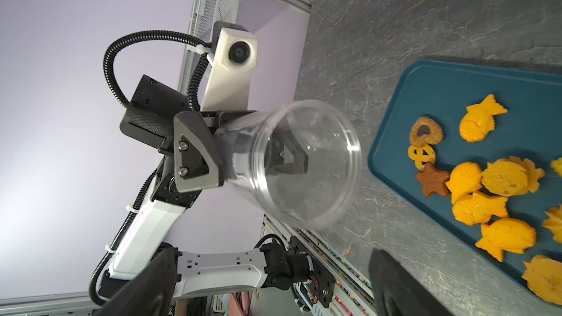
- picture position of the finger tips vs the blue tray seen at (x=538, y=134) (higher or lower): lower
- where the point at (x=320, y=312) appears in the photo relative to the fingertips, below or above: below
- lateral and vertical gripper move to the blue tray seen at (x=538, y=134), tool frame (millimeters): right by 320; down by 34
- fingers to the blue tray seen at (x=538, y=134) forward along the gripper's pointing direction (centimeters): 18.5
